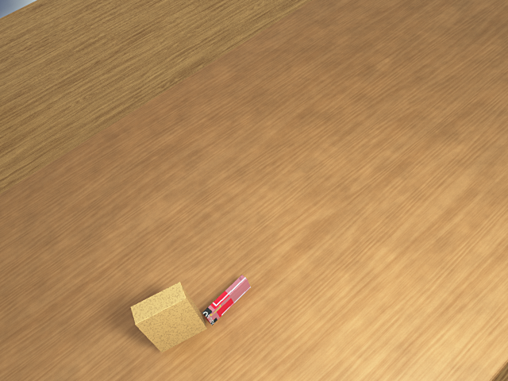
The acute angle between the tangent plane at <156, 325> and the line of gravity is 0 degrees.
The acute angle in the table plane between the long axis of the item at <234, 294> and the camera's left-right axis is 44 degrees.
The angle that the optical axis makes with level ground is 47 degrees.
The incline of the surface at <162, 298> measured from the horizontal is 0 degrees.
